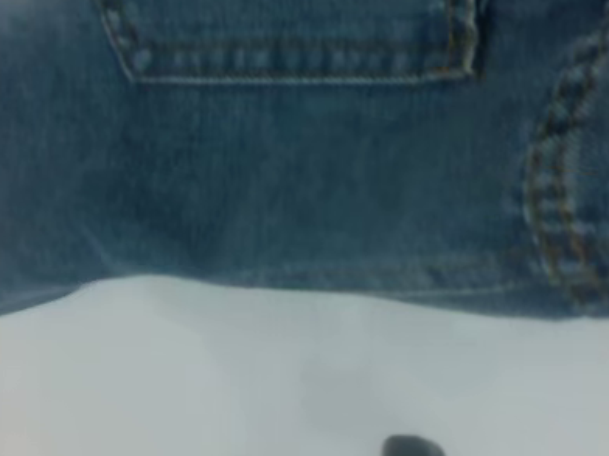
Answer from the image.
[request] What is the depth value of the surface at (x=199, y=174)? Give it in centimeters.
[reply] Close to 25.8 cm.
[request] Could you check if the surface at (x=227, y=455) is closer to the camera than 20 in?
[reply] Yep.
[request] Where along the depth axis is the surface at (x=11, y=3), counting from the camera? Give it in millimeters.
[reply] 282 mm.
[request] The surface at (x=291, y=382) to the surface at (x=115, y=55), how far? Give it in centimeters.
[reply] That's roughly 11.9 cm.
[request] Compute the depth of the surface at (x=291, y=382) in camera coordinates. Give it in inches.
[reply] Maybe 12.3 in.
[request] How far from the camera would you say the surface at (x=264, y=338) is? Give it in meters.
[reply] That's 0.312 m.
